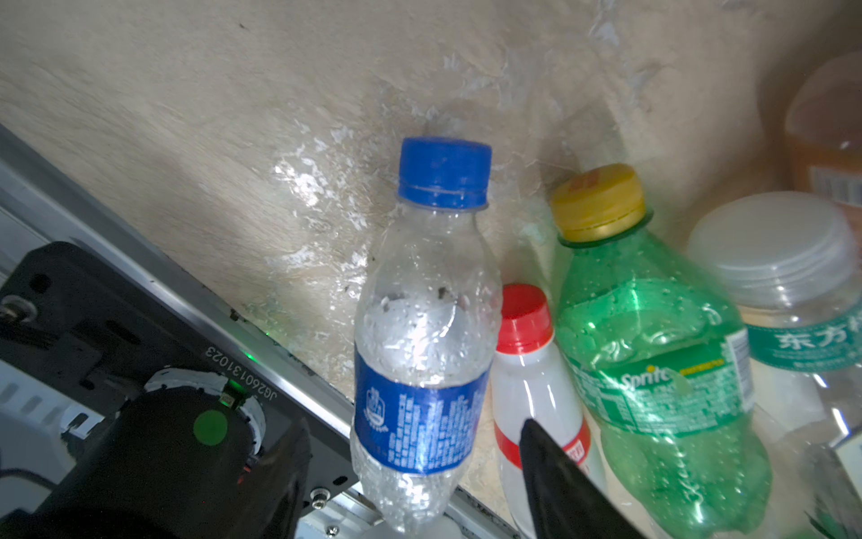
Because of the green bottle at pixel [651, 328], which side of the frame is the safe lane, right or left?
left
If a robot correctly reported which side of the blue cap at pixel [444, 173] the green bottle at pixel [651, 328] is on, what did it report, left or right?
right
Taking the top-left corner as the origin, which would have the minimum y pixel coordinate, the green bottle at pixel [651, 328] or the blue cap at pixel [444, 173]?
the blue cap
